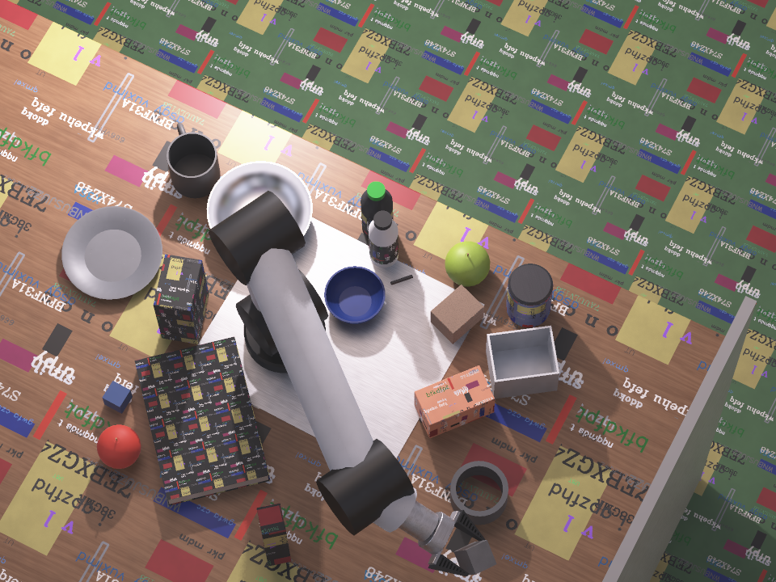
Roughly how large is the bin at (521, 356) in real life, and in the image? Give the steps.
True size ≈ 10.7 cm
Edges: (518, 329), (526, 393)
Size in pixels = sqrt((526 - 518)^2 + (393 - 329)^2) = 64 px
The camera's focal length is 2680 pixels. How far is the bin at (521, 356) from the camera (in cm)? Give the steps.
Depth = focal length * true size / size in pixels = 2680 * 10.7 / 64 = 448.1 cm
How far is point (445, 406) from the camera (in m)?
4.352
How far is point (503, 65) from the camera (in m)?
5.508
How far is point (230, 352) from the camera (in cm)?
443.1
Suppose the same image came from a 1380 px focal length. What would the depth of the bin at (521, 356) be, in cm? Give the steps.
Depth = focal length * true size / size in pixels = 1380 * 10.7 / 64 = 230.7 cm
